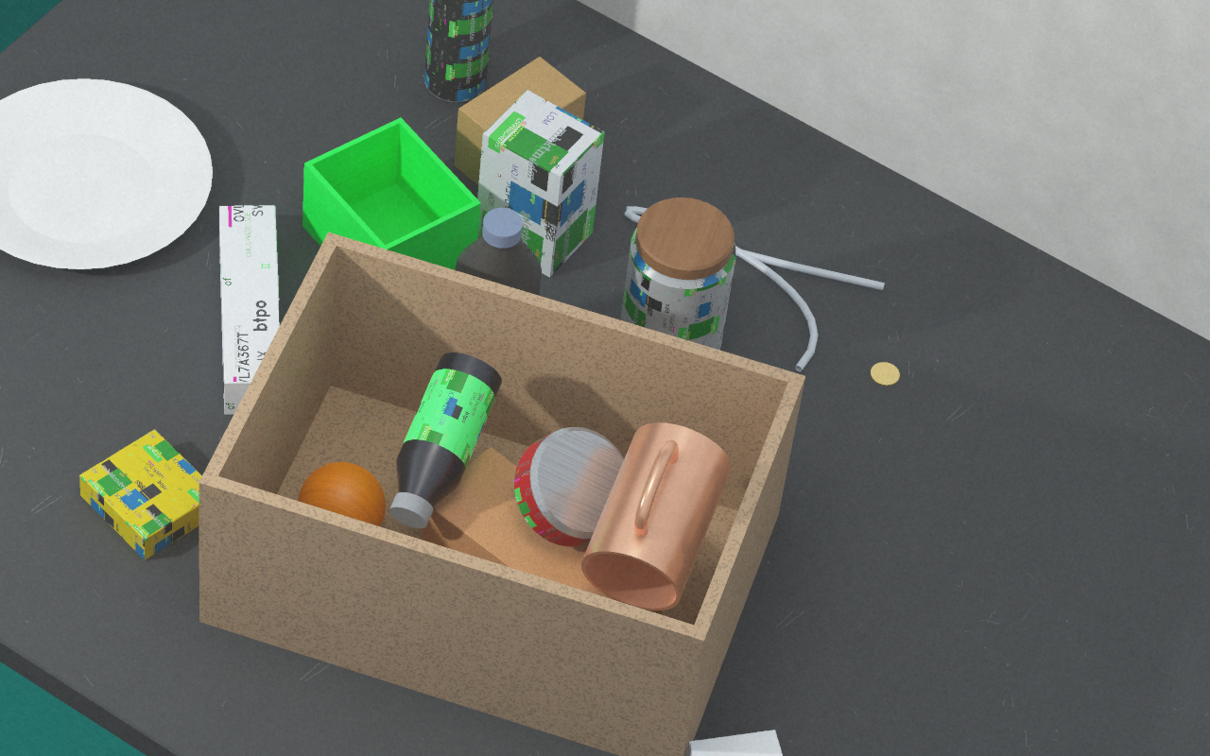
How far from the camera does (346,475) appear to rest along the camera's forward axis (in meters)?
2.750

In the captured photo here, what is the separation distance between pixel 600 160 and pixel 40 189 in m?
0.464

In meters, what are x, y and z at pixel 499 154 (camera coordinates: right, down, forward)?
(-0.084, -0.179, 2.920)

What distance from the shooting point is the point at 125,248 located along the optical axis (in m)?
2.952

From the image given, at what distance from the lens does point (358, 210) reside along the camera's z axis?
3.013 meters

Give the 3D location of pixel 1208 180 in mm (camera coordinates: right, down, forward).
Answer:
(478, -156, 2888)

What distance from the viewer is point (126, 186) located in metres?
3.007

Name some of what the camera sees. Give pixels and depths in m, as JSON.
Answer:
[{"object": "mug", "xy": [656, 516], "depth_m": 2.621}, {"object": "box", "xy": [145, 493], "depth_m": 2.777}]

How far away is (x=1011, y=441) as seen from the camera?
2916 millimetres

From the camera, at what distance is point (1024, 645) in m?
2.788

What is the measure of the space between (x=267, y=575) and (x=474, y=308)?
0.266 meters

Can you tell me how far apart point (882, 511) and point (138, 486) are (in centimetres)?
57.9

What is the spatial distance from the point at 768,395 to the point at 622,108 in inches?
18.42

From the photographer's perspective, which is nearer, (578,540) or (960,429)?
(578,540)

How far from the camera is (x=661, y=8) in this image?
123.54 inches

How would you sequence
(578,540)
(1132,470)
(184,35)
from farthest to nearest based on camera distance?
(184,35)
(1132,470)
(578,540)

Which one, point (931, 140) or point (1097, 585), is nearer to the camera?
point (1097, 585)

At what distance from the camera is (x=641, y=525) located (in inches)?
102.21
